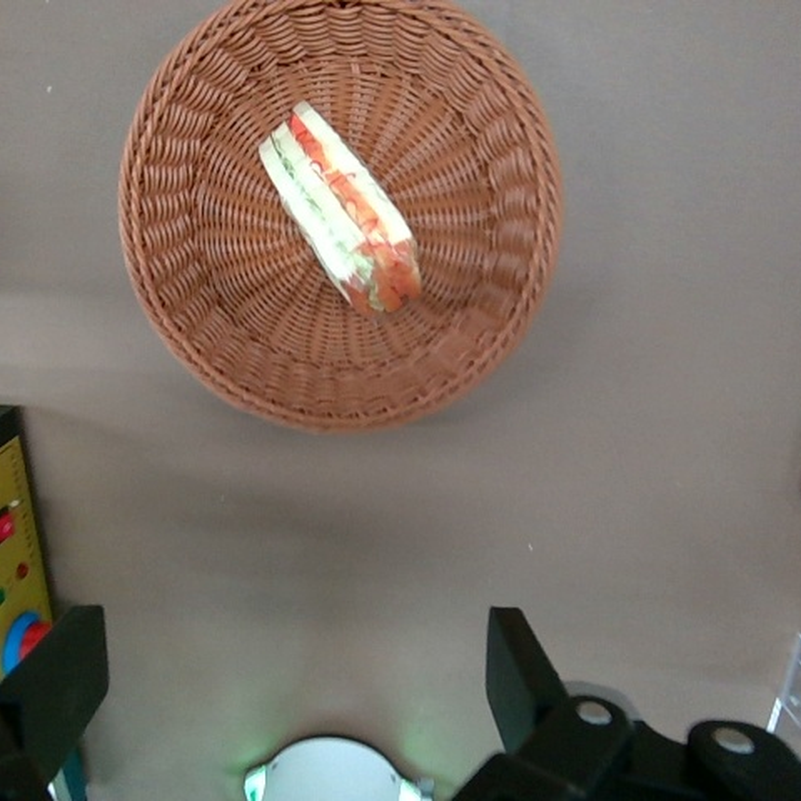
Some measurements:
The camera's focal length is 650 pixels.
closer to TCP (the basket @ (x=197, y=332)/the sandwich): the sandwich
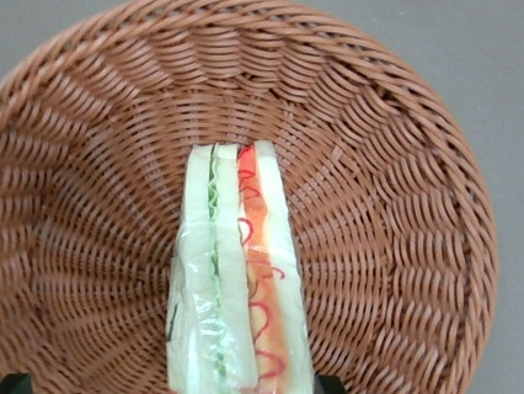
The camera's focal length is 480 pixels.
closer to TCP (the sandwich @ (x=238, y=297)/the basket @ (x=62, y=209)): the sandwich
